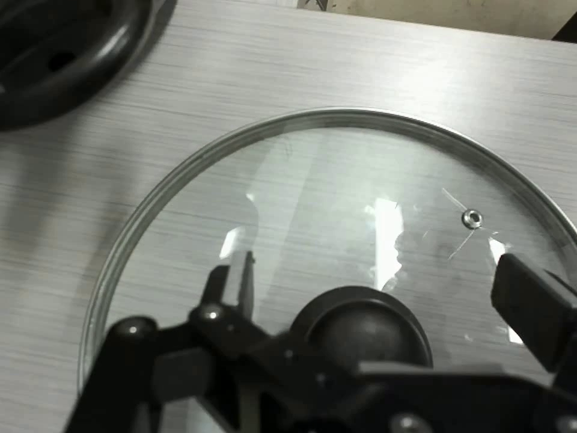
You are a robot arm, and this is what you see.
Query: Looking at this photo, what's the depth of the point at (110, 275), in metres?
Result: 0.224 m
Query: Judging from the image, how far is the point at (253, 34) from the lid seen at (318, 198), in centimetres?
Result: 11.0 cm
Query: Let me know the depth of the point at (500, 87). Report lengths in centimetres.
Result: 25.0 cm
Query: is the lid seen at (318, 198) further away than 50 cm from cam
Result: Nope
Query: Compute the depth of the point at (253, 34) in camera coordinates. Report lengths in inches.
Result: 10.4 in
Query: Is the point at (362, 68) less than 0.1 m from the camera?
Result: Nope
